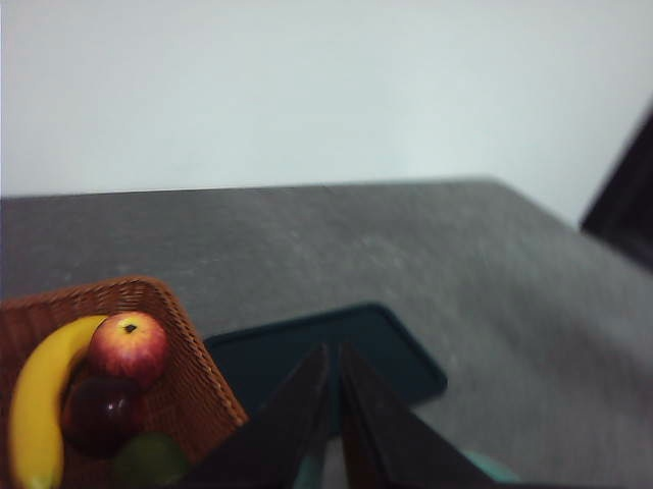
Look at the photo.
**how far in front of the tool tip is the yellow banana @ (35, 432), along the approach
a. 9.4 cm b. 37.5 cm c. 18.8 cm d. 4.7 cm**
c

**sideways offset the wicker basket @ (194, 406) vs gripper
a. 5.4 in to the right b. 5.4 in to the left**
b

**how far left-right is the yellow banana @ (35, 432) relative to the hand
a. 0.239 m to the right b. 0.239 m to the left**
b

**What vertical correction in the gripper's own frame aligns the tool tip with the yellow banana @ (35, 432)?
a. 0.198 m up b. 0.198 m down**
b

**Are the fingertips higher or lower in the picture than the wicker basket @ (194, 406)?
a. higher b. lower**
a

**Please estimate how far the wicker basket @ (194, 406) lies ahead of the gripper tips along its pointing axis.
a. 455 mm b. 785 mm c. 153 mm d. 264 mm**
d

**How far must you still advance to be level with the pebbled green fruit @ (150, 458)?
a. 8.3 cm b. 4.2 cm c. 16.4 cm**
c

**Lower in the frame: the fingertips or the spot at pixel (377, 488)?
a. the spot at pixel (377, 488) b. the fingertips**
a

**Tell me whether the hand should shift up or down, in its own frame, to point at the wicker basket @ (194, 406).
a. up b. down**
b

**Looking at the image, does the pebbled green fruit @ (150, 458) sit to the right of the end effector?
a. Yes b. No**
b

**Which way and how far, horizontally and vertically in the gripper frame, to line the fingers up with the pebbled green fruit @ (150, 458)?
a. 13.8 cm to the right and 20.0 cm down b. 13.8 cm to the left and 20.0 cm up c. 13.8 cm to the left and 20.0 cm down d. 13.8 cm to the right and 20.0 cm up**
c

